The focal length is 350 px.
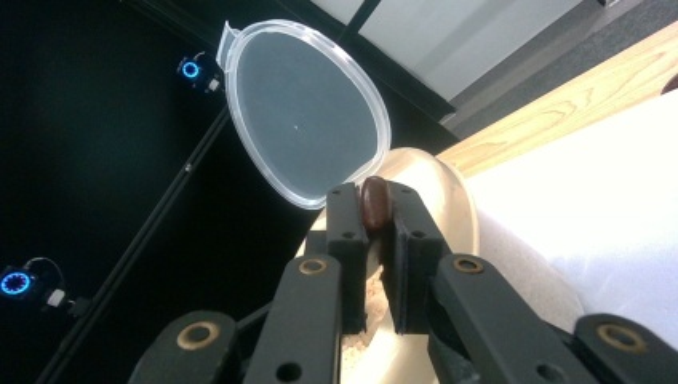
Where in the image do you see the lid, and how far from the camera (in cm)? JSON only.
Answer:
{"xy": [309, 112], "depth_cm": 23.5}

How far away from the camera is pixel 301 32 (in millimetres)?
192

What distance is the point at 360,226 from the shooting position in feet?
0.284

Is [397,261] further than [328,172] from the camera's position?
No

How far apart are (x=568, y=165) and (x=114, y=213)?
4.043 feet

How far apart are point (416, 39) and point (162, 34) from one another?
1.214 meters

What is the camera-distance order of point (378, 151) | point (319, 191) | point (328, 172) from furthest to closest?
1. point (319, 191)
2. point (328, 172)
3. point (378, 151)

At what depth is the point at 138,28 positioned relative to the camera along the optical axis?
4.416ft

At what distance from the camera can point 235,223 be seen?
1.300 meters

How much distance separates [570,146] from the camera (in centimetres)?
30.6

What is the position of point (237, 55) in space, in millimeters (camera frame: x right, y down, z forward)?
(-71, -95, 242)

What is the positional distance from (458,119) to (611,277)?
1942 millimetres

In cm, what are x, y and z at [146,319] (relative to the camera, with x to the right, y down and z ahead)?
(-59.7, 39.7, 107.3)

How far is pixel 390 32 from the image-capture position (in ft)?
6.011

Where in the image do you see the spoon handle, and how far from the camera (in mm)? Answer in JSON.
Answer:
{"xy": [373, 205], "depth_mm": 95}

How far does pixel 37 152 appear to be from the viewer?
1062 millimetres

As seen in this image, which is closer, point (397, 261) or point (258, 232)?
point (397, 261)

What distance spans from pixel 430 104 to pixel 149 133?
4.941ft

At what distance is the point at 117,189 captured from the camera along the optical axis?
44.85 inches
